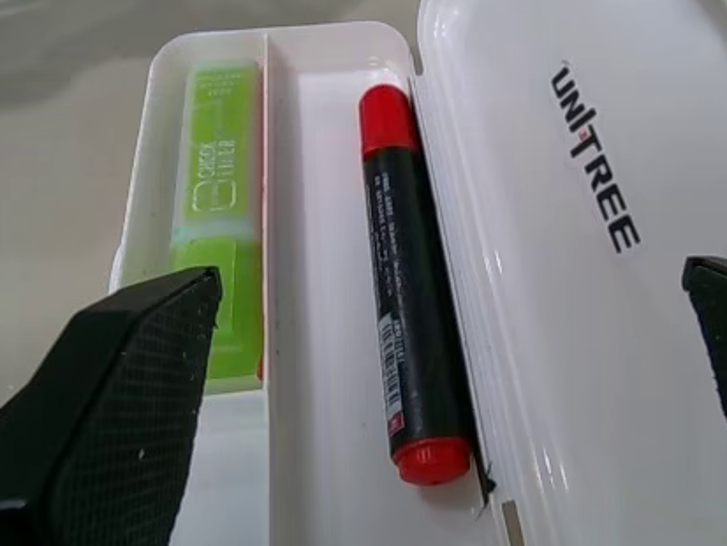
**Question:** From this vantage point, how far off is the red marker located at (x=409, y=295), in inches? Leave out the unit.
**Answer:** 6.8

**Question:** Please determine whether the surface at (x=502, y=108) is closer to the camera than the surface at (x=242, y=18). (yes/no)
**Answer:** yes

**Question:** Report the depth value at the light-green marker located at (x=219, y=206). Use inches. Leave out the unit.
**Answer:** 7.7

**Question:** At what distance from the camera does the surface at (x=393, y=73) appear, in inches? Leave out the unit.
**Answer:** 9.7

**Question:** Estimate the distance between the camera and the surface at (x=543, y=465). Use inches. Leave out the unit.
**Answer:** 5.9

